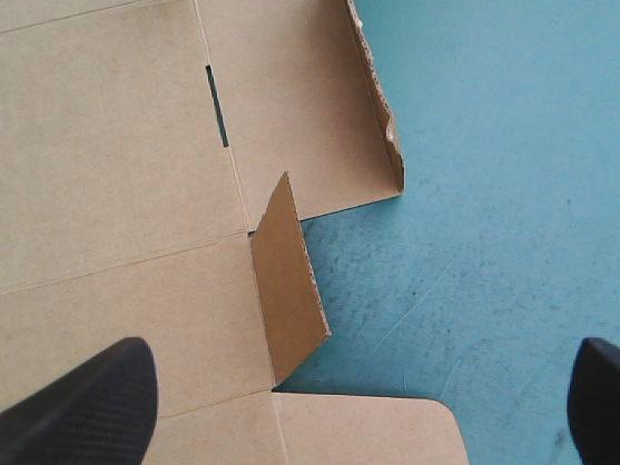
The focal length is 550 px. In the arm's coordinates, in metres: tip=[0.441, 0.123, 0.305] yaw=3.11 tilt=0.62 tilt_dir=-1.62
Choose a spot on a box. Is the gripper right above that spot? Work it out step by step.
Box: at (159, 116)
Where the gripper would land: (350, 376)
Error right in the picture ≈ -0.131 m
Error up in the picture ≈ 0.168 m
Picture right, in the arm's axes = (cos(yaw), sin(yaw)) = (cos(3.11), sin(3.11)) = (-1.000, 0.032)
Picture up, in the arm's axes = (-sin(yaw), cos(yaw)) = (-0.032, -1.000)
Move = error right * picture right + error up * picture up = -0.131 * (-1.000, 0.032) + 0.168 * (-0.032, -1.000) = (0.126, -0.172) m
New position = tip + move = (0.441, 0.123) + (0.126, -0.172) = (0.567, -0.049) m
Length of the move = sqrt(0.126^2 + (-0.172)^2) = 0.213 m
Lined up (within 0.02 m)? 0.213 >= 0.02, so no
